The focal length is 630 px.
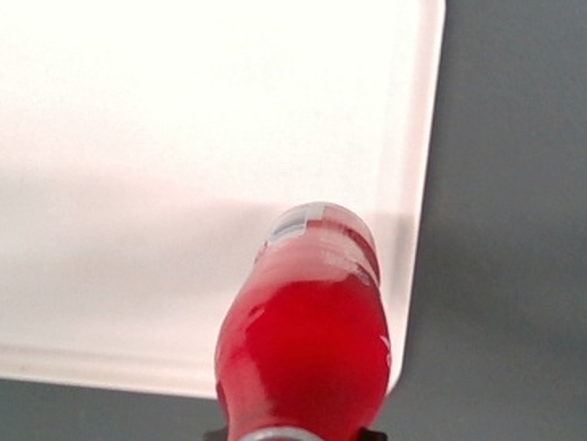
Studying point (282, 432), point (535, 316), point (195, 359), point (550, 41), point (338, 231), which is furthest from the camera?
point (195, 359)

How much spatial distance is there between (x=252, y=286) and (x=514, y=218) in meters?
0.21

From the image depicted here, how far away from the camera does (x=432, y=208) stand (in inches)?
14.05

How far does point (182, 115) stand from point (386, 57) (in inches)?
4.58

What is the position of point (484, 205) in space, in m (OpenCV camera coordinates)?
(0.109, -0.009, 0.354)

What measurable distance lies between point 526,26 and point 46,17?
0.26 metres

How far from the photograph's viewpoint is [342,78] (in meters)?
0.34

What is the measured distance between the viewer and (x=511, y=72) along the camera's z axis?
33.4 cm

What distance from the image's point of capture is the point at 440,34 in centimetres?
32.5

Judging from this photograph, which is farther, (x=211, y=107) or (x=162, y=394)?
(x=162, y=394)

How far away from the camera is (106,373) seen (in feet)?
1.31

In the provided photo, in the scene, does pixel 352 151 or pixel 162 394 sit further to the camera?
pixel 162 394

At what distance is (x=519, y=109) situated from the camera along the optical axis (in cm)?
33.8

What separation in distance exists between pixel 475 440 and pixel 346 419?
286mm

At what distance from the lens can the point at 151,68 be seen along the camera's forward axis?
0.35m

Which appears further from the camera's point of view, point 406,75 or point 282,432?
point 406,75

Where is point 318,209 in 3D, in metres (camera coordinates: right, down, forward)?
(0.011, -0.004, 0.281)

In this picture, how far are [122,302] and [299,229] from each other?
7.01 inches

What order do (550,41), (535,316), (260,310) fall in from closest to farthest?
(260,310), (550,41), (535,316)

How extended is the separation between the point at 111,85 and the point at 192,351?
0.17m

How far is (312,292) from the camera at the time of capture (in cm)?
18.3

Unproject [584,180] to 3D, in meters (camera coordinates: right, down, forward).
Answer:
(0.164, -0.022, 0.345)

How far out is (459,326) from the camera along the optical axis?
14.73 inches
